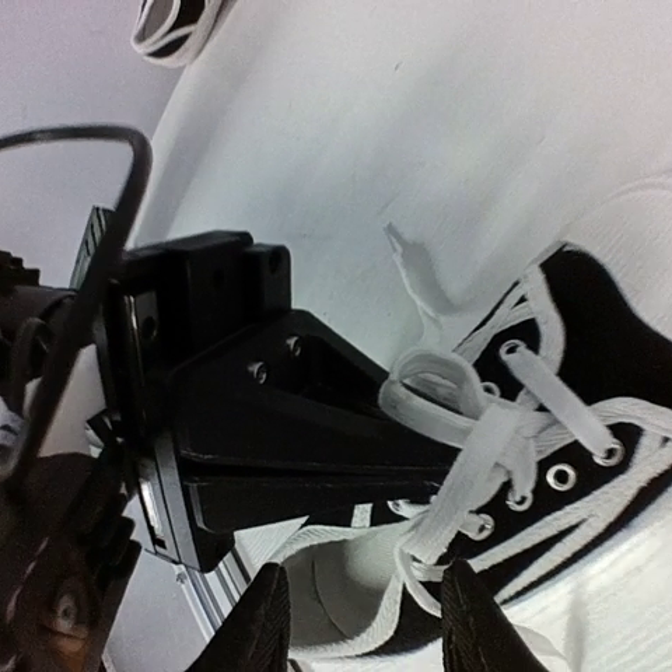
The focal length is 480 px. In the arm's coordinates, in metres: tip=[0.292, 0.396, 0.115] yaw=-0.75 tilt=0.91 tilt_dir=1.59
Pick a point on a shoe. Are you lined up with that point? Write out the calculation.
Shoe: at (618, 370)
Spot straight below the gripper: (451, 546)
Error right in the image ≈ 0.034 m
Error up in the image ≈ 0.045 m
Image right, in the arm's axes = (cos(yaw), sin(yaw)) = (cos(-0.75), sin(-0.75)) = (0.732, -0.682)
Image up, in the arm's axes = (-sin(yaw), cos(yaw)) = (0.682, 0.732)
Move = error right × image right + error up × image up = 0.034 × (0.732, -0.682) + 0.045 × (0.682, 0.732) = (0.056, 0.010) m
New position = tip + move = (0.292, 0.396) + (0.056, 0.010) = (0.348, 0.406) m
Distance to move = √(0.056² + 0.010²) = 0.057 m
Lined up (within 0.02 m)? 0.057 ≥ 0.02, so no
